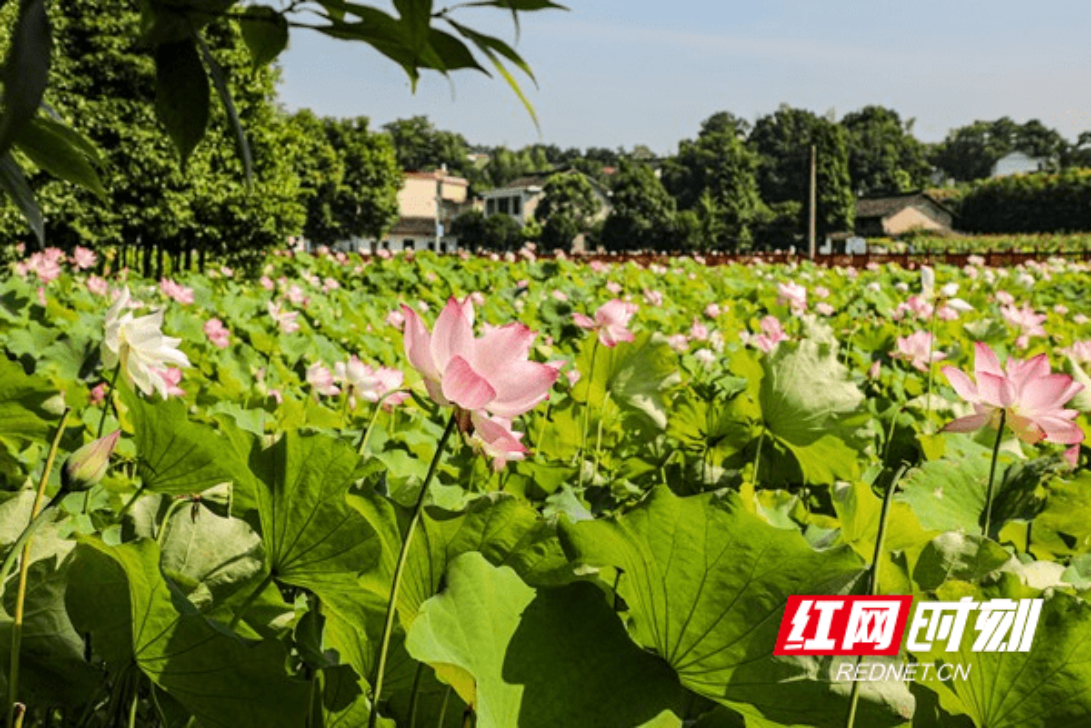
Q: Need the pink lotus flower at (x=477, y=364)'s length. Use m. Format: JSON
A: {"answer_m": 0.22}
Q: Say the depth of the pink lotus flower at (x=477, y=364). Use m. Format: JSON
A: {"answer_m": 2.37}
